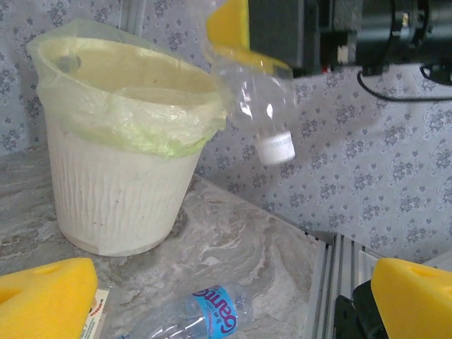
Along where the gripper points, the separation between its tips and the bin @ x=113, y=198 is 0.27m.
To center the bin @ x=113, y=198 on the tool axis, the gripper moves 0.17m to the left and 0.13m down.
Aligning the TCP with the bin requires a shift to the left.
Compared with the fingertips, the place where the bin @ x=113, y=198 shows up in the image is higher.
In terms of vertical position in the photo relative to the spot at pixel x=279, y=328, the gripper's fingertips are further up.
